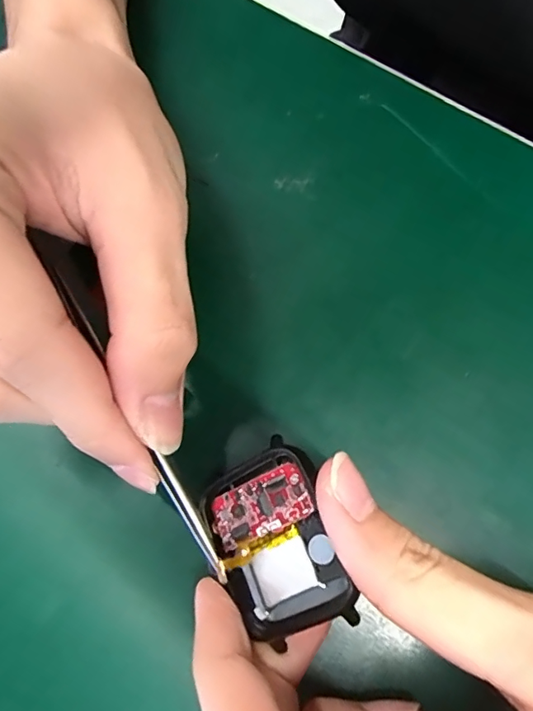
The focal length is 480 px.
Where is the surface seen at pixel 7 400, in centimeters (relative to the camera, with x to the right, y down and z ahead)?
(-6.1, 1.1, 11.2)

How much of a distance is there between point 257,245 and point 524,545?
0.131 meters

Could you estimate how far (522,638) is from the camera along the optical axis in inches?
3.74

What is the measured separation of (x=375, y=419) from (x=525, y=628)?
72 mm

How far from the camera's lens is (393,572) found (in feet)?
0.343

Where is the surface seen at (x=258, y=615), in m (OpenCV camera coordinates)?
(-0.002, 0.070, 0.128)

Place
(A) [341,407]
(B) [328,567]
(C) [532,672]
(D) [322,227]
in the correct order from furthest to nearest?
(D) [322,227] > (A) [341,407] > (B) [328,567] > (C) [532,672]

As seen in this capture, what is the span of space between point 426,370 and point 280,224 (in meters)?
0.077

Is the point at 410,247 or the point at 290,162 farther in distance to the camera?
the point at 290,162

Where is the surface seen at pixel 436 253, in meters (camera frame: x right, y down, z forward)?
(0.062, -0.037, 0.173)

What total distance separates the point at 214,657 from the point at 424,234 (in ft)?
0.491

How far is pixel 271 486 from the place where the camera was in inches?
5.12

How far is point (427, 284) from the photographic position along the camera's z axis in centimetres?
17.0

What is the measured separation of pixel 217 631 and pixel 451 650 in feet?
0.173

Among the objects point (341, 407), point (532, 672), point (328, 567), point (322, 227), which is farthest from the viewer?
point (322, 227)

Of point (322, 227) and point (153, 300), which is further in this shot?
point (322, 227)

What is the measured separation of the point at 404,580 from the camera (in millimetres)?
104

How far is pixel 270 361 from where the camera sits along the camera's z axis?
165 mm

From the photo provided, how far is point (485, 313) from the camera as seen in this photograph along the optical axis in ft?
0.545

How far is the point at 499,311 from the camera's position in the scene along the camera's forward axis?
16.6 cm

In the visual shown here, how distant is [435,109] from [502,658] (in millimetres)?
197

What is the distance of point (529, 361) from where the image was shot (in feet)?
0.523

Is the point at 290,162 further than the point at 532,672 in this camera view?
Yes
